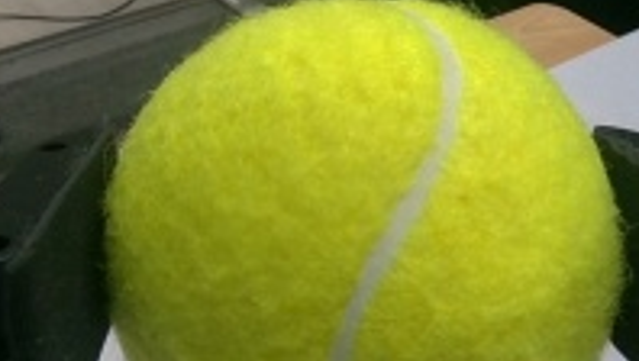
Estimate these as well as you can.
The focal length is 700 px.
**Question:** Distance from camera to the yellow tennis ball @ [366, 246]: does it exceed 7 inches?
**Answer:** No.

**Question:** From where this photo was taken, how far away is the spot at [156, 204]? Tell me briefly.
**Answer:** Seen from the camera, the spot at [156, 204] lies at a depth of 3.5 inches.

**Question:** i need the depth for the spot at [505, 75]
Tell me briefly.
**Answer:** The camera is separated from the spot at [505, 75] by 3.5 inches.

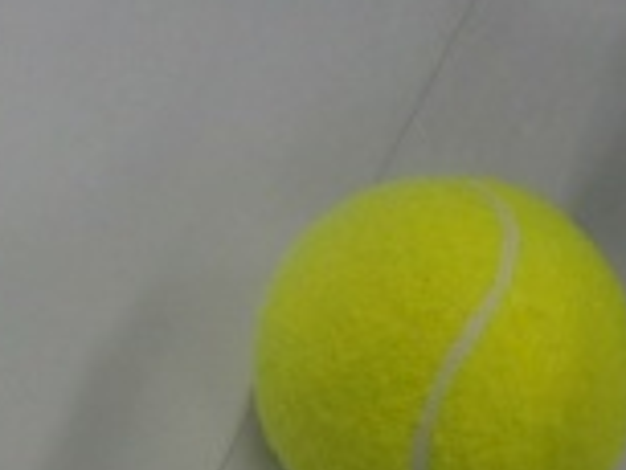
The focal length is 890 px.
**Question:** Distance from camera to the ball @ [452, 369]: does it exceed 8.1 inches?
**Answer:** No.

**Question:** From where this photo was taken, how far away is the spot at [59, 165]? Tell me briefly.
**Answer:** Seen from the camera, the spot at [59, 165] lies at a depth of 7.9 inches.

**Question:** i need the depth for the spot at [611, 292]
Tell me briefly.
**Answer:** The camera is separated from the spot at [611, 292] by 5.9 inches.

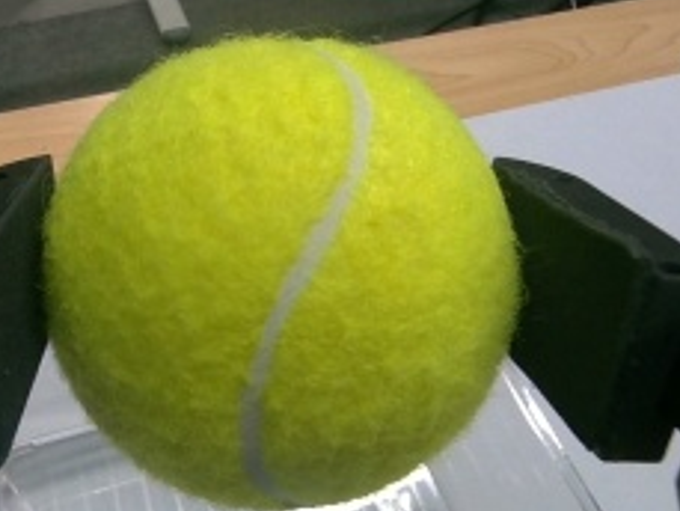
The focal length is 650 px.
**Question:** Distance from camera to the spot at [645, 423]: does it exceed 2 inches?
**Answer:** Yes.

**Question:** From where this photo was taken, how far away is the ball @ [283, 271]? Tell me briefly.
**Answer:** Seen from the camera, the ball @ [283, 271] lies at a depth of 3.0 inches.

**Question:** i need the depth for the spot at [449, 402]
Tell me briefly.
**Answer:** The camera is separated from the spot at [449, 402] by 3.6 inches.

